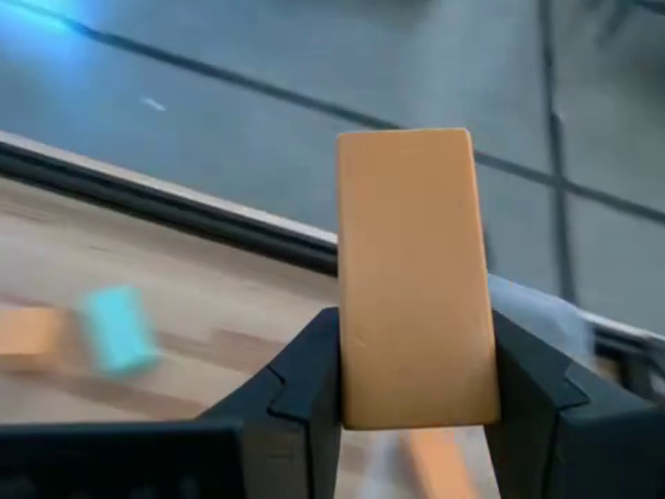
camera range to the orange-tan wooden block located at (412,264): 8.6 cm
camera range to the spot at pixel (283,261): 37.8 cm
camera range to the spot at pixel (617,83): 250.8 cm
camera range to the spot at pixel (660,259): 172.9 cm
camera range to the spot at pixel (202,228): 37.6 cm
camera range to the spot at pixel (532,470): 6.7 cm
